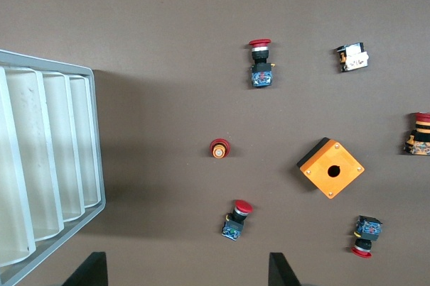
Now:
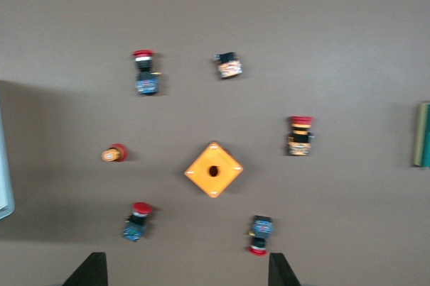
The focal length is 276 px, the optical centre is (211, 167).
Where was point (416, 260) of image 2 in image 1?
out of view
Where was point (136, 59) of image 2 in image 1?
[254, 49]
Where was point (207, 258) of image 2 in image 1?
[304, 258]
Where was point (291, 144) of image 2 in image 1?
[411, 143]
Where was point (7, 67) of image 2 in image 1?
[108, 56]
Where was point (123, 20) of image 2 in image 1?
[238, 6]
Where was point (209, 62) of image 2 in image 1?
[329, 53]
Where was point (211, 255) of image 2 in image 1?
[308, 255]
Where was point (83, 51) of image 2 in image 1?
[191, 39]
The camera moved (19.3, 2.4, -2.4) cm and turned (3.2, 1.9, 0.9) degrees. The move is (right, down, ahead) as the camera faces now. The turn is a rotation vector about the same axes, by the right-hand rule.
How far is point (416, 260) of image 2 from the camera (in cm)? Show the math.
In image 1: out of view, so can't triangulate
Estimated depth ≈ 58.9 cm
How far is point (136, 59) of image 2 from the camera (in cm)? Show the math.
In image 1: (254, 49)
Lens distortion: small
Without the rotation = (254, 49) rotated by (-3.2, -1.9, -0.9) degrees = (242, 67)
Disparity in x = 242 - 136 = 106 px
Pixels from centre = 242 - 211 = 31 px
Depth = (focal length * move right - pixels from centre * move ahead) / disparity = (276 * 19.3 - 31 * (-2.4)) / 106 = (5326.8 - (-74.4)) / 106 = 5401.2 / 106 = 51.0 cm
